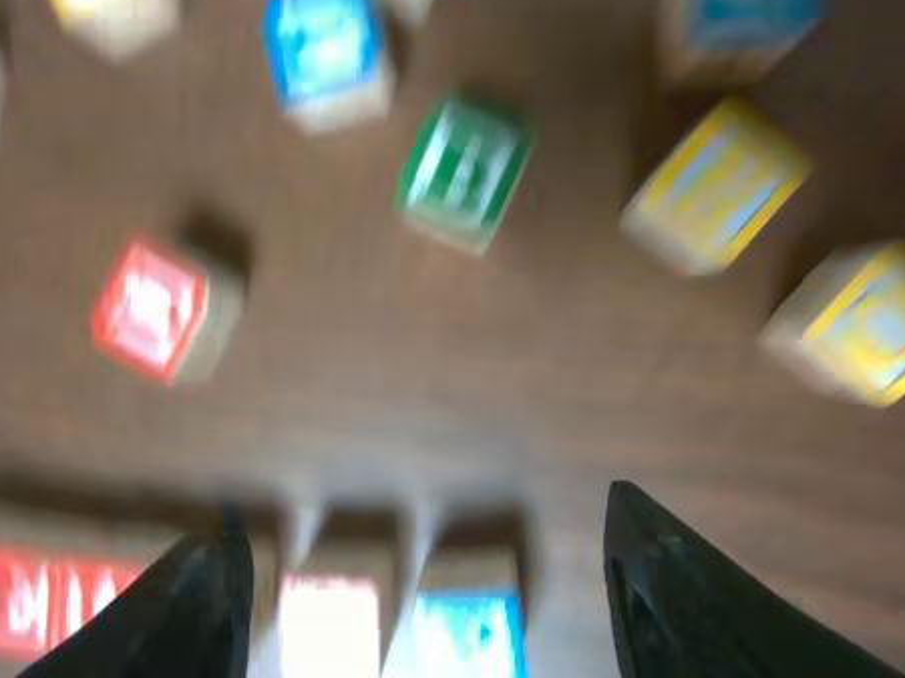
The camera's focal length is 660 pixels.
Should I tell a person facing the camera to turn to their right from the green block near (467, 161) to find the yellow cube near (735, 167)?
no
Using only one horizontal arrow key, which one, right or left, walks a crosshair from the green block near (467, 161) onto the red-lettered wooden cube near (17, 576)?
left
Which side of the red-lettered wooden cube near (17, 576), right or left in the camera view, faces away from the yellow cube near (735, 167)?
left
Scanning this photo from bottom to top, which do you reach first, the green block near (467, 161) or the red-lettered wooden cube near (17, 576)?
the red-lettered wooden cube
